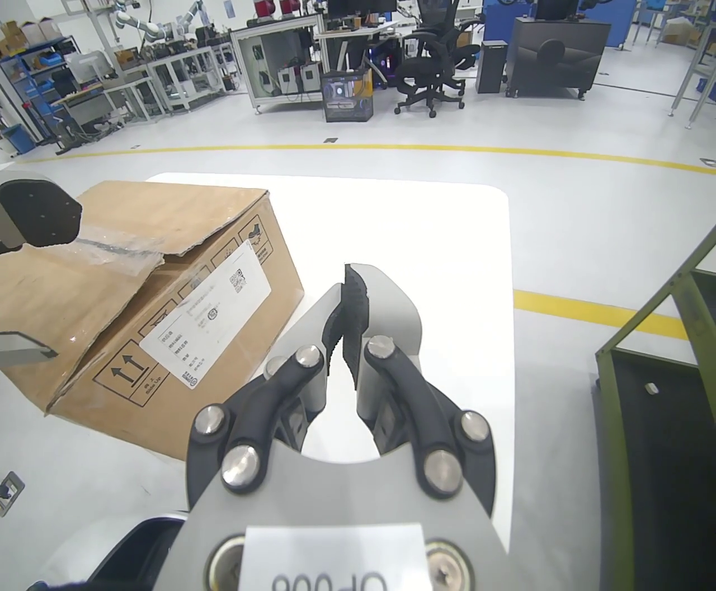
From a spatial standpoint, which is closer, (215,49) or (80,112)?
(80,112)

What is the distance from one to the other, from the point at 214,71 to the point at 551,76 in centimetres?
497.8

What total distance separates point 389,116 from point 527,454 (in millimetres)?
3028

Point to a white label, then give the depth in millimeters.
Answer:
[208, 318], 242 millimeters

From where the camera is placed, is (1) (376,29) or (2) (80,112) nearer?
(1) (376,29)

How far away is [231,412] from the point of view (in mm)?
75

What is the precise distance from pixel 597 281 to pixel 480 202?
40.80 inches

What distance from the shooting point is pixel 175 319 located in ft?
0.698

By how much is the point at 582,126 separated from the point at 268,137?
2.946m

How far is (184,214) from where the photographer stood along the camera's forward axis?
10.23 inches

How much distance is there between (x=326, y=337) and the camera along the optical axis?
0.100 meters

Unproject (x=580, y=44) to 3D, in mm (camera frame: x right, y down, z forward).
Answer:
(2333, -2382, 2301)

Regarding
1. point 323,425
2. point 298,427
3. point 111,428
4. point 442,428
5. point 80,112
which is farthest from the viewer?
point 80,112

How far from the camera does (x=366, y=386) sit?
9.0 centimetres

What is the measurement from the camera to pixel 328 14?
8.322 feet

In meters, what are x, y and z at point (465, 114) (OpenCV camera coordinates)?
(1.177, -1.690, 2.549)

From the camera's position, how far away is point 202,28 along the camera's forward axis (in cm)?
421.7

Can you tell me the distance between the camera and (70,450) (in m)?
0.876
